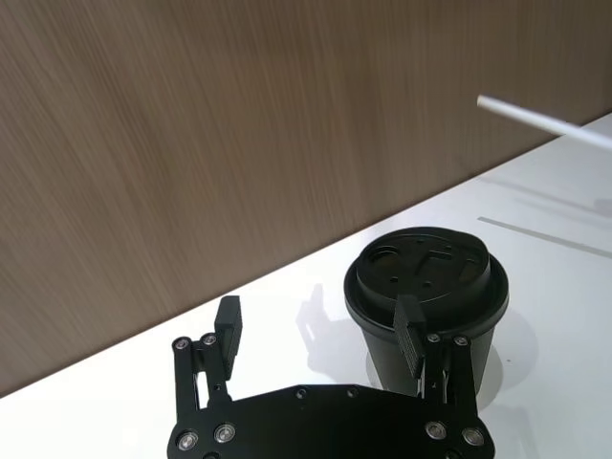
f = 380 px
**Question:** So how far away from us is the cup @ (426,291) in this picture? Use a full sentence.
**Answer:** The distance from the camera to the cup @ (426,291) is 7.2 inches.

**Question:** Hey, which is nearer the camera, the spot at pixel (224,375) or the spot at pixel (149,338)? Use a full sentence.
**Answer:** Between the spot at pixel (224,375) and the spot at pixel (149,338), the one closer to the camera is the spot at pixel (224,375).

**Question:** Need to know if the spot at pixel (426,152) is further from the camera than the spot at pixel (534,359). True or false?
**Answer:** true

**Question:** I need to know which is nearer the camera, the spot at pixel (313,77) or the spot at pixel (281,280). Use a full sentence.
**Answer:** For the spot at pixel (313,77) versus the spot at pixel (281,280), closer to the camera is the spot at pixel (313,77).

